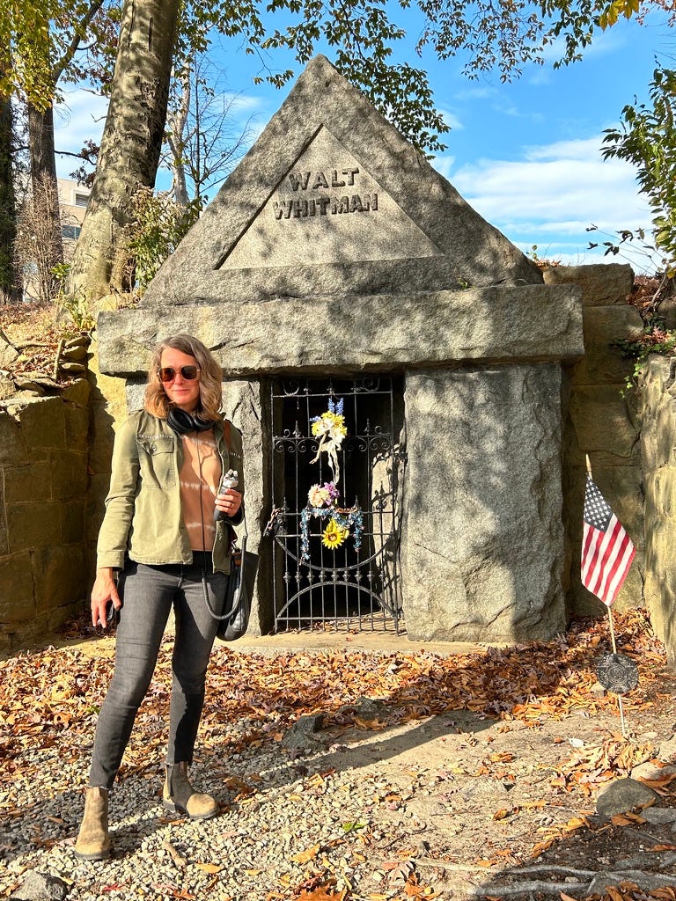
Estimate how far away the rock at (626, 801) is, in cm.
295.9
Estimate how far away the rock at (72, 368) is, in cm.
678.9
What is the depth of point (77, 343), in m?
6.910
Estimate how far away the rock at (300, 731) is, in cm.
398.0
